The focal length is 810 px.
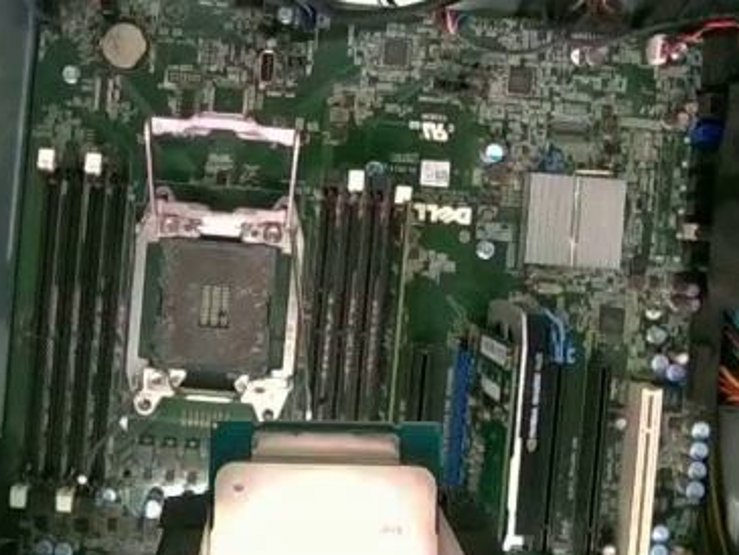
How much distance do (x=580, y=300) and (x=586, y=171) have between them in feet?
0.195

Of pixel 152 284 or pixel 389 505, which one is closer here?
pixel 389 505

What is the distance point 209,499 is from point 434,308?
9.13 inches

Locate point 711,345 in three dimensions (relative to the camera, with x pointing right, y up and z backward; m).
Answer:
(0.149, -0.029, -0.376)

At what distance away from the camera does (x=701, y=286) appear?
0.385m

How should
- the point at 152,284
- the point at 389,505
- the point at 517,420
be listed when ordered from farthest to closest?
the point at 152,284 > the point at 517,420 > the point at 389,505

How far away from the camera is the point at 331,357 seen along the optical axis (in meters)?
0.368

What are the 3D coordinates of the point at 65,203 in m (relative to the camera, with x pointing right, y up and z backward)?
(-0.136, 0.033, -0.346)

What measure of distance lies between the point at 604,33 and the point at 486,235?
107 millimetres

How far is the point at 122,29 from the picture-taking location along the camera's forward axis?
0.340 metres

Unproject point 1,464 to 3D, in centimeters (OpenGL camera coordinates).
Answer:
(-16.5, -8.4, -35.1)

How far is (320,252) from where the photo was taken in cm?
36.1

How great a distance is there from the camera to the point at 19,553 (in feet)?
1.179

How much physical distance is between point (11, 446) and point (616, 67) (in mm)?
325

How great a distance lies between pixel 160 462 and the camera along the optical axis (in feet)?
1.179

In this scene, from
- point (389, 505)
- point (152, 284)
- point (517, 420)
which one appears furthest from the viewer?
point (152, 284)

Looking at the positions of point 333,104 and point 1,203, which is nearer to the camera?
point 1,203

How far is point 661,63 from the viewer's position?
37.8 cm

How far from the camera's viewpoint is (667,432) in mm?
390

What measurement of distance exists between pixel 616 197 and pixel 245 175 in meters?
0.168

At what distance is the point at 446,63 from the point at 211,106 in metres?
0.109

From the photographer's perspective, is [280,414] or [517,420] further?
[280,414]

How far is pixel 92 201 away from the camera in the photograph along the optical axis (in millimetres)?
348
